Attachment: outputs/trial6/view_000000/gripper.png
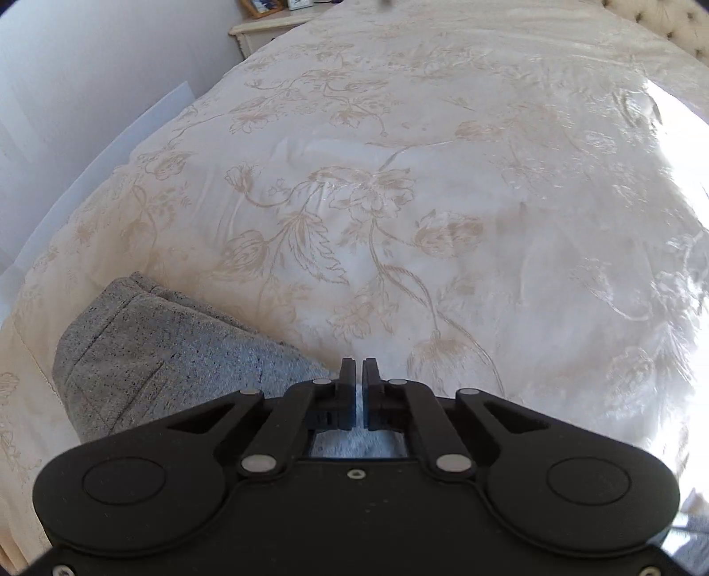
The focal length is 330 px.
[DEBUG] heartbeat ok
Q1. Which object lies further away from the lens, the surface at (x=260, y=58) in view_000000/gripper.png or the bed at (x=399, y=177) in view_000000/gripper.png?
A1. surface at (x=260, y=58) in view_000000/gripper.png

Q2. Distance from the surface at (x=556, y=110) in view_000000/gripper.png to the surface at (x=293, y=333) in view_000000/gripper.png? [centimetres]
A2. 46.9

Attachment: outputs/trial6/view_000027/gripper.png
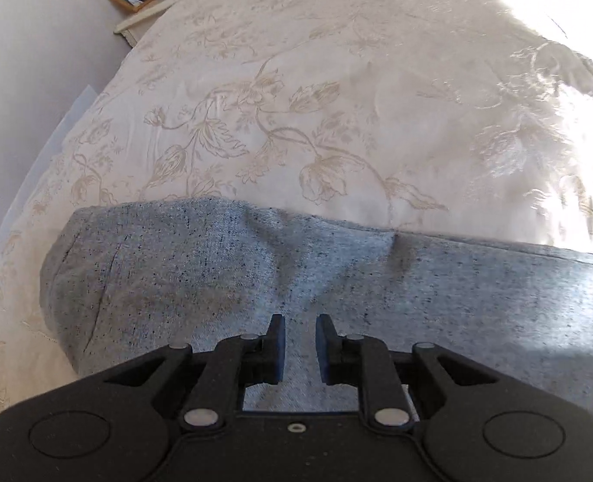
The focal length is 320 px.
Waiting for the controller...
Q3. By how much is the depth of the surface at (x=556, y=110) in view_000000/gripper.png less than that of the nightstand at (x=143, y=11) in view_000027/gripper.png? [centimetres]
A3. 71.7

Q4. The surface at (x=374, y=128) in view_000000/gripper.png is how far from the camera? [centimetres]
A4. 34.3

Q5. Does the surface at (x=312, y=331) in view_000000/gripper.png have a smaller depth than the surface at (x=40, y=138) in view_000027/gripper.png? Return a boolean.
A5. True

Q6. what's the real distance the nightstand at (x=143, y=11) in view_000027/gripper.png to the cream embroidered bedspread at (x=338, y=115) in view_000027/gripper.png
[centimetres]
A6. 144.5

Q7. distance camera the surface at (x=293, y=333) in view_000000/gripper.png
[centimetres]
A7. 22.8

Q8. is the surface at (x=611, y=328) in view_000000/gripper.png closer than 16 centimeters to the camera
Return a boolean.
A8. False

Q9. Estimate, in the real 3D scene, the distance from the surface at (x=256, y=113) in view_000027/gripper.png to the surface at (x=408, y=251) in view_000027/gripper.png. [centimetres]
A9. 21.1

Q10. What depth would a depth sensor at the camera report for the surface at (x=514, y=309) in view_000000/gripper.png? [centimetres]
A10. 22.4

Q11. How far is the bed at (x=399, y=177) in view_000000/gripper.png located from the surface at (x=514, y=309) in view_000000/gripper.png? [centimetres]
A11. 16.1

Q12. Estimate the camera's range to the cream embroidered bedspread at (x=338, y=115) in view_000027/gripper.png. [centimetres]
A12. 28.3

